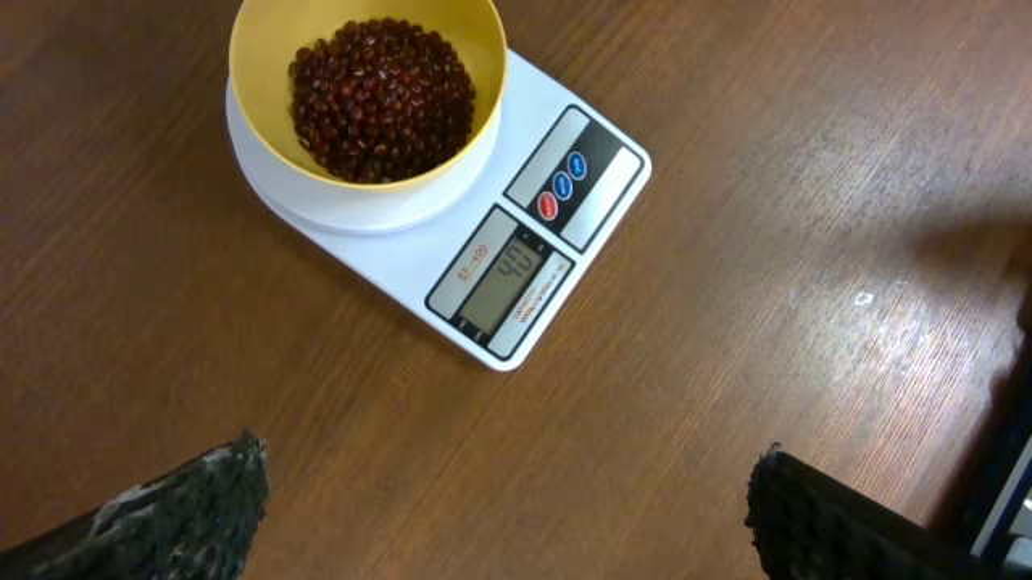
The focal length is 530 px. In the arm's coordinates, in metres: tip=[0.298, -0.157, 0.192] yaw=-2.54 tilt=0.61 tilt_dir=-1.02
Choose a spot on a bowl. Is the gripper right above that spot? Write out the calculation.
Bowl: pixel (281, 24)
Where the gripper would land: (500, 404)
Gap right in the image ≈ -0.108 m
Gap up in the image ≈ 0.177 m
Image right, in the arm's axes = (cos(yaw), sin(yaw)) = (cos(-2.54), sin(-2.54)) = (-0.824, -0.566)
Image up, in the arm's axes = (-sin(yaw), cos(yaw)) = (0.566, -0.824)
Move = gap right × image right + gap up × image up = -0.108 × (-0.824, -0.566) + 0.177 × (0.566, -0.824) = (0.189, -0.085) m
New position = tip + move = (0.298, -0.157) + (0.189, -0.085) = (0.487, -0.242) m
Distance to move = √(0.189² + (-0.085)²) = 0.207 m
Lined up (within 0.02 m)? 0.207 ≥ 0.02, so no
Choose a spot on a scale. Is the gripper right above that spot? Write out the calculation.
Scale: pixel (474, 247)
Where the gripper would land: (500, 404)
Gap right in the image ≈ -0.016 m
Gap up in the image ≈ 0.084 m
Image right, in the arm's axes = (cos(yaw), sin(yaw)) = (cos(-2.54), sin(-2.54)) = (-0.824, -0.566)
Image up, in the arm's axes = (-sin(yaw), cos(yaw)) = (0.566, -0.824)
Move = gap right × image right + gap up × image up = -0.016 × (-0.824, -0.566) + 0.084 × (0.566, -0.824) = (0.061, -0.060) m
New position = tip + move = (0.298, -0.157) + (0.061, -0.060) = (0.359, -0.217) m
Distance to move = √(0.061² + (-0.060)²) = 0.086 m
Lined up (within 0.02 m)? 0.086 ≥ 0.02, so no
